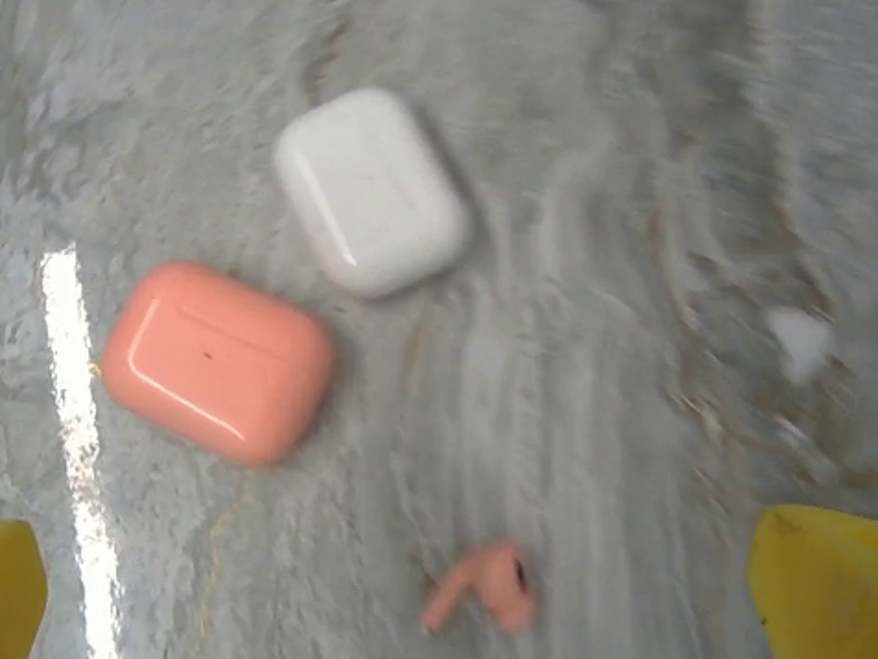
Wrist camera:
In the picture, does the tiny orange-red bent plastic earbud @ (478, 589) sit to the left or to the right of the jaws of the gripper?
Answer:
Right
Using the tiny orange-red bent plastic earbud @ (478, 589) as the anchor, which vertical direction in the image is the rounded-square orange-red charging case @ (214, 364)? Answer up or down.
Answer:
Up
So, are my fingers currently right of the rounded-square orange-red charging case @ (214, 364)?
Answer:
Yep
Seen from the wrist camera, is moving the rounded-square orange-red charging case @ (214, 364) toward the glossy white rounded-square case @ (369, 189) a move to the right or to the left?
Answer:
Right
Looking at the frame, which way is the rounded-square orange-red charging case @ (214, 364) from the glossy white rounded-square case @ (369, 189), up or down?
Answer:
Down
